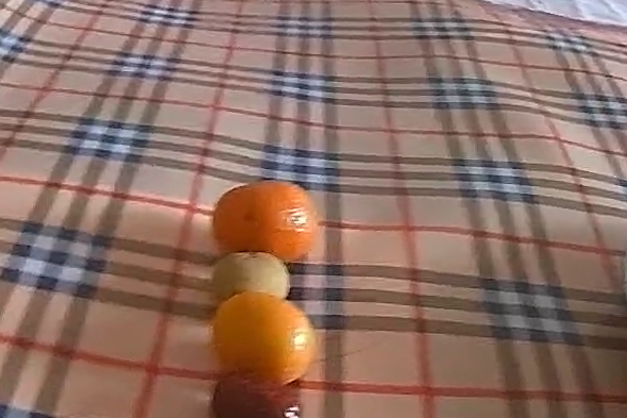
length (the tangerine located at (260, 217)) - 4.3 cm
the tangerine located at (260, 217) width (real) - 2.9 cm
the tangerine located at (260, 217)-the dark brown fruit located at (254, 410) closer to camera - the dark brown fruit
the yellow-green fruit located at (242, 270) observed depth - 29.8 cm
